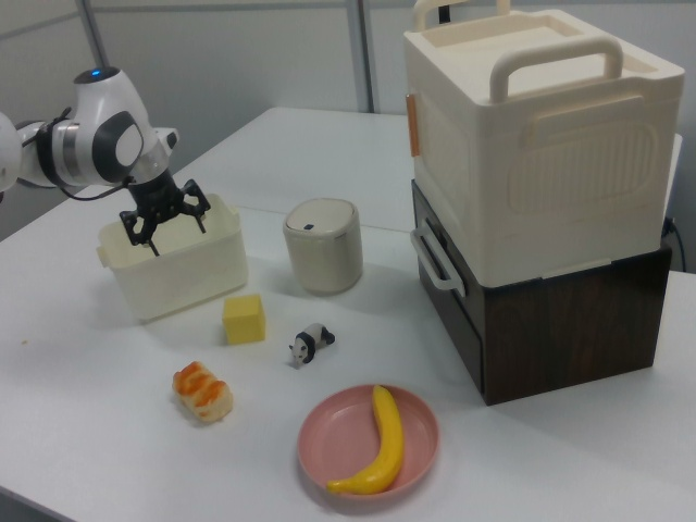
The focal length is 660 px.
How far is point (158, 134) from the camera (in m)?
1.096
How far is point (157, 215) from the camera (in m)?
1.141
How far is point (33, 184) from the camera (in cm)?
97.8
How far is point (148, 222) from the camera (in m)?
1.171
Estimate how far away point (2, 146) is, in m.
0.724
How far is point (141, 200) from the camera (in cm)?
110.2
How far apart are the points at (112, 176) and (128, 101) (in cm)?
12.3
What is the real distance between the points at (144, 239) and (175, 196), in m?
0.098
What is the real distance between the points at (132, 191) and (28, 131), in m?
0.194
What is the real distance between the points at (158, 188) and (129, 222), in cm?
8.7
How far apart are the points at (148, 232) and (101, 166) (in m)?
0.240
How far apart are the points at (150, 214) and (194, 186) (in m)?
0.089
